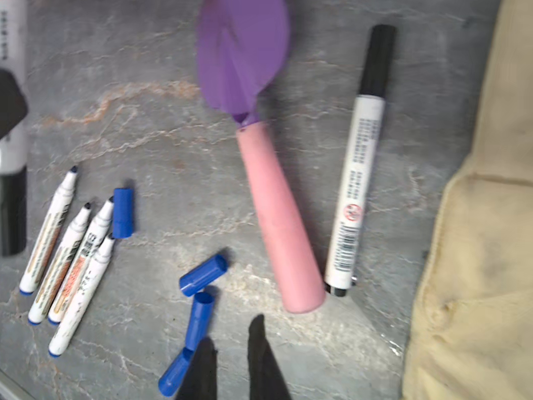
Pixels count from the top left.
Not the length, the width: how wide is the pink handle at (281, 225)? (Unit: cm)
Looks like 2.2 cm.

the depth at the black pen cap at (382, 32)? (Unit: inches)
The depth is 6.8 in.

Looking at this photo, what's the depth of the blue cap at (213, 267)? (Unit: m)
About 0.219 m.

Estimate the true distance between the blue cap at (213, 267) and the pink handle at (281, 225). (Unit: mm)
~61 mm

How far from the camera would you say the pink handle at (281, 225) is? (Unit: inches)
Maybe 7.2 in.

